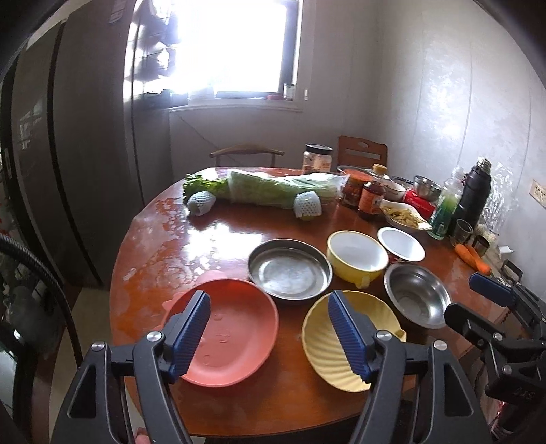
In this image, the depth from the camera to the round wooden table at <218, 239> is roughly 16 inches.
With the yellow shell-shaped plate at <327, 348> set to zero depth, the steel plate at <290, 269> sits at 5 inches.
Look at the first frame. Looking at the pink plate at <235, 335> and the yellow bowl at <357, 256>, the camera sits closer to the pink plate.
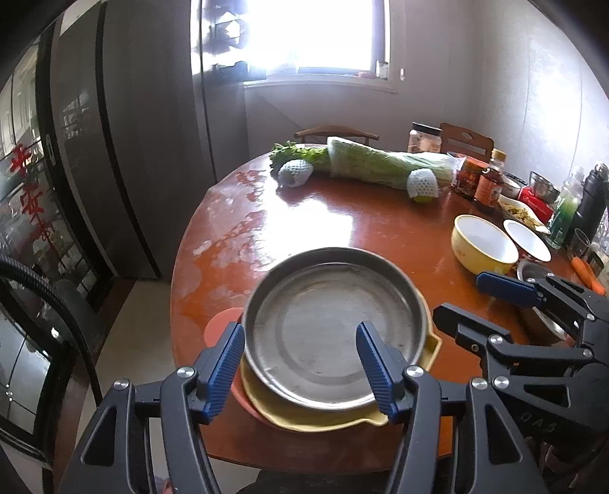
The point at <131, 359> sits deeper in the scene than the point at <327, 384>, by 28 inches.
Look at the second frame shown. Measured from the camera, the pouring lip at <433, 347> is 5 inches away.
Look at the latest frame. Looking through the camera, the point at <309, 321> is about 7 inches away.
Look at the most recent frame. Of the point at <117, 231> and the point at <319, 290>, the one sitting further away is the point at <117, 231>.
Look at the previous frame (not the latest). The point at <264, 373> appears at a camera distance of 8 inches.
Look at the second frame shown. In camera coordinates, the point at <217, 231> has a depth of 13 inches.
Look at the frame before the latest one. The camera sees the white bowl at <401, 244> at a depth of 15 inches.
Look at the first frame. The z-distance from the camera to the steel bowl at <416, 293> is 12 inches.
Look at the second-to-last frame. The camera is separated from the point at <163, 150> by 43 inches.
